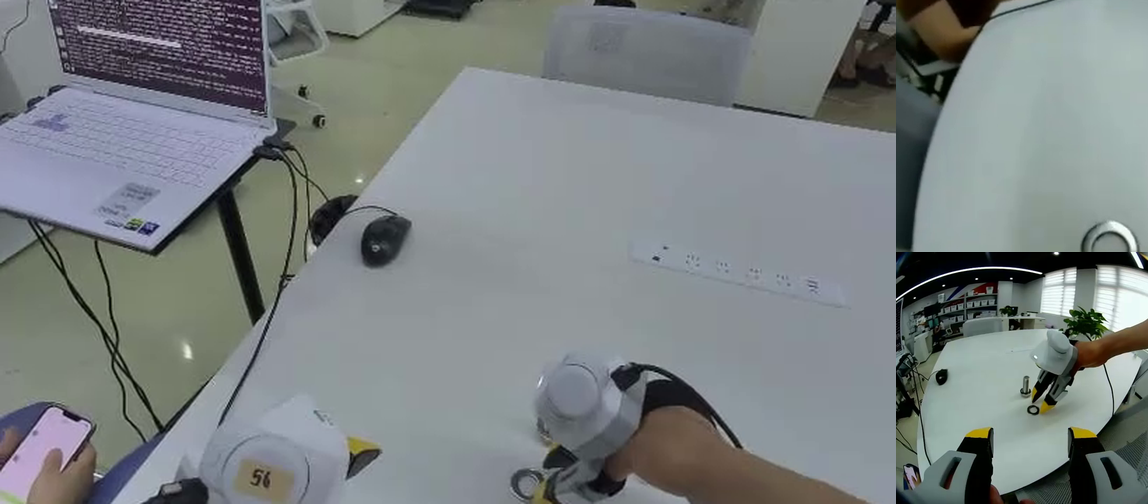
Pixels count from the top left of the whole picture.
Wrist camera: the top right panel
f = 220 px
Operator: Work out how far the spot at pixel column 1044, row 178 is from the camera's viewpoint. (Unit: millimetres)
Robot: About 153 millimetres.
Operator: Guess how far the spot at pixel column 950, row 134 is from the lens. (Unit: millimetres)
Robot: About 214 millimetres.
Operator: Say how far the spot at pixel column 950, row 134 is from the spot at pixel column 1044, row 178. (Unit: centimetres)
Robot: About 11.1 centimetres.
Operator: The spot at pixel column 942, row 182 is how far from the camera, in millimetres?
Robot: About 187 millimetres.
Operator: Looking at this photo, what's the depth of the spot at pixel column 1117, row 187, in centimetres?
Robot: About 13.1 centimetres.
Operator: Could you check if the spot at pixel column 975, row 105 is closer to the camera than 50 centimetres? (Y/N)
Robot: Y.
